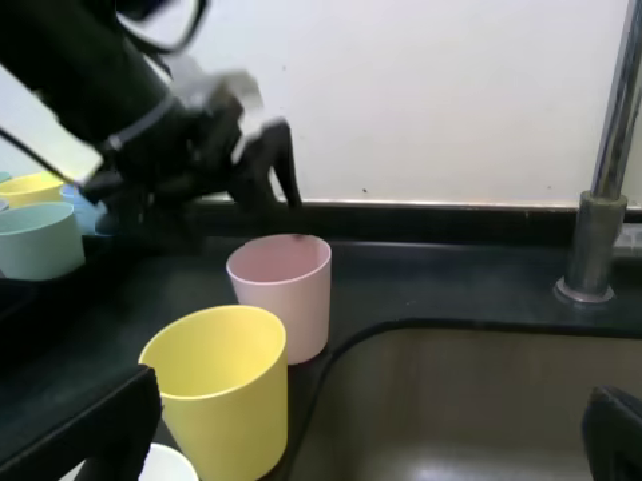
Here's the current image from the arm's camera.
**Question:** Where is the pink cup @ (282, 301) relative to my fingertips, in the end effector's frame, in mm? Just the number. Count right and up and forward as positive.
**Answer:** [-65, -105, 175]

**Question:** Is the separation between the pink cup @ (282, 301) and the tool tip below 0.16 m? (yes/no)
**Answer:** No

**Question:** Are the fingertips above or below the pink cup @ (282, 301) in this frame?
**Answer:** Below

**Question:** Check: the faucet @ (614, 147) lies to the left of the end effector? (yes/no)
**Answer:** No

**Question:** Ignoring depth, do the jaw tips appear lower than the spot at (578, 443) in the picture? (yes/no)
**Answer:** No

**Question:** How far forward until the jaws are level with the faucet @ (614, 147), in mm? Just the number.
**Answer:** 268

